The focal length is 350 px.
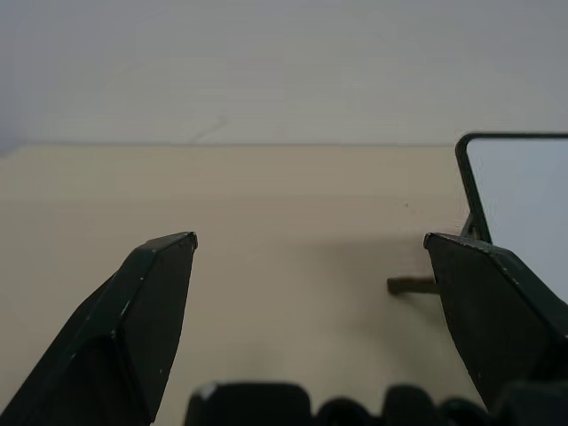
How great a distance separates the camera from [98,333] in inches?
2.27

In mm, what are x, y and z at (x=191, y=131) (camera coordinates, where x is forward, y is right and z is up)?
(538, -142, 128)

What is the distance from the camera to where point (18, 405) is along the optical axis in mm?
51

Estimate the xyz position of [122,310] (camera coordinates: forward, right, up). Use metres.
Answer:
(0.061, -0.028, -0.017)

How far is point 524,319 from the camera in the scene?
2.54 inches

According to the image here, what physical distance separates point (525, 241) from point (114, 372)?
0.210 meters

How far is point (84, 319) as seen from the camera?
6.0 centimetres

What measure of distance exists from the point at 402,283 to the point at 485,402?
207 mm

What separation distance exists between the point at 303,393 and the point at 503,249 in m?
0.056

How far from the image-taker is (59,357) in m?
0.056

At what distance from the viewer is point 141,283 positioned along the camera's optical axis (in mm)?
66

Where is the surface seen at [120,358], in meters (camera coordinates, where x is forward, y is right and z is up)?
(0.060, -0.028, -0.025)

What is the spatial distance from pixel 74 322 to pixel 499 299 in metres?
0.081

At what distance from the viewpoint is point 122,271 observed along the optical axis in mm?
69

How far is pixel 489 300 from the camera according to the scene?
73 millimetres

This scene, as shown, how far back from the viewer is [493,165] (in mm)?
212
